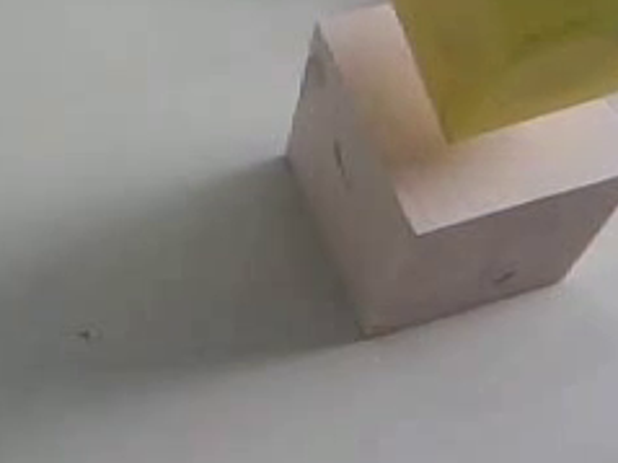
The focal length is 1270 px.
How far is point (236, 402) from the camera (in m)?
0.424
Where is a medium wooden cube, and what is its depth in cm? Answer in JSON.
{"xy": [433, 226], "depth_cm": 36.7}
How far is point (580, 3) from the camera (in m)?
0.302
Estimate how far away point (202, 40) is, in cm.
48.9
